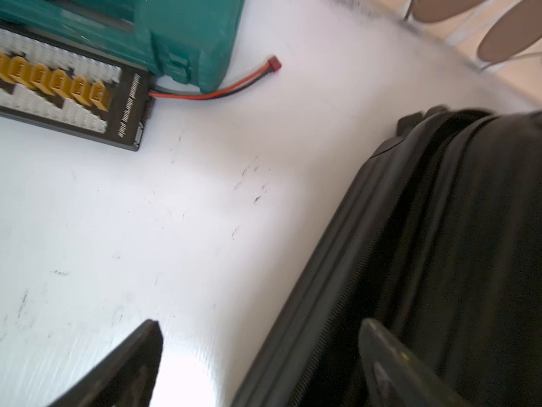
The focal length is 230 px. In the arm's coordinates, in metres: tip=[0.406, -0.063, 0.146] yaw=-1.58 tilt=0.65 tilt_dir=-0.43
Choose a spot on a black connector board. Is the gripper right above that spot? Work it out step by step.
Black connector board: pixel (43, 88)
Where the gripper would land: (220, 272)
Gap right in the image ~ -0.148 m
Gap up in the image ~ 0.148 m
Image right, in the arm's axes = (cos(yaw), sin(yaw)) = (cos(-1.58), sin(-1.58)) = (-0.009, -1.000)
Image up, in the arm's axes = (-sin(yaw), cos(yaw)) = (1.000, -0.009)
Move = gap right * image right + gap up * image up = -0.148 * (-0.009, -1.000) + 0.148 * (1.000, -0.009) = (0.149, 0.147) m
Target = tip + move = (0.406, -0.063) + (0.149, 0.147) = (0.555, 0.084) m
Length of the move = sqrt(0.149**2 + 0.147**2) = 0.209 m
Lined up (within 0.02 m)? 0.209 >= 0.02, so no
